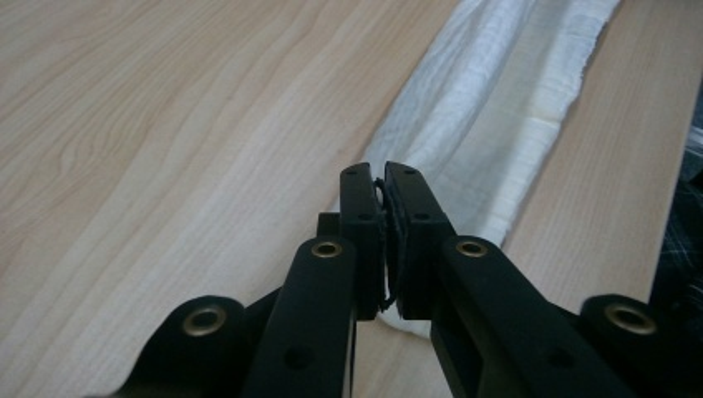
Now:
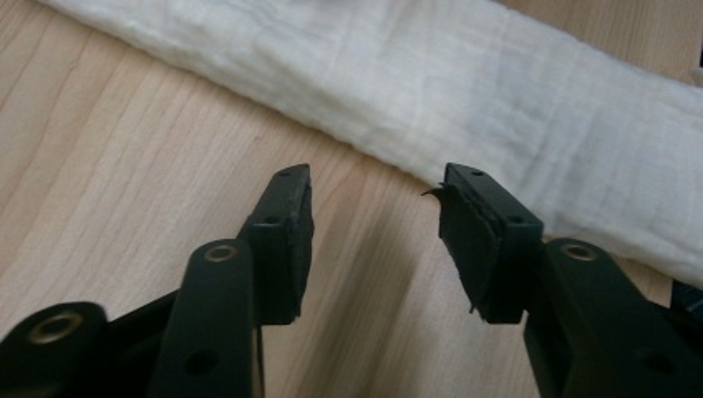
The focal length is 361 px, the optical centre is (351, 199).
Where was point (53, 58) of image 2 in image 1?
[220, 91]
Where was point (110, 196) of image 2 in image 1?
[242, 175]
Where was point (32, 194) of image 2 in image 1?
[196, 168]
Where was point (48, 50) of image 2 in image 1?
[218, 86]
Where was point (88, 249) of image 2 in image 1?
[225, 205]
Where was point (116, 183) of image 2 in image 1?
[247, 167]
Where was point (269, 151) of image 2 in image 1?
[348, 159]
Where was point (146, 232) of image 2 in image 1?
[262, 200]
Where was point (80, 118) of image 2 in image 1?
[230, 127]
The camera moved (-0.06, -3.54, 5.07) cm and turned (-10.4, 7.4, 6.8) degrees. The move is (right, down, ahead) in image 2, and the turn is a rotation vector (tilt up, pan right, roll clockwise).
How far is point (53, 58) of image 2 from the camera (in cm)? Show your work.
In image 1: (220, 91)
Lens distortion: small
With the camera's turn undone = (220, 91) rotated by (10.4, -7.4, -6.8) degrees = (134, 27)
Parallax in x = 134 − 53 = 81 px
Pixels from centre = 134 − 351 = -217 px
Depth = (focal length × move right − pixels from centre × move ahead) / parallax = (361 × (-0.06) − (-217) × 5.07) / 81 = (-21.66 − (-1100.19)) / 81 = 1078.53 / 81 = 13.3 cm
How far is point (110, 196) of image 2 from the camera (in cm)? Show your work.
In image 1: (242, 175)
Lens distortion: small
With the camera's turn undone = (242, 175) rotated by (10.4, -7.4, -6.8) degrees = (179, 122)
Parallax in y = 122 − 196 = -74 px
Pixels from centre = 122 − 199 = -77 px
Depth = (focal length × move down − pixels from centre × move ahead) / parallax = (361 × (-3.54) − (-77) × 5.07) / (-74) = (-1277.94 − (-390.39)) / (-74) = -887.55 / (-74) = 12.0 cm
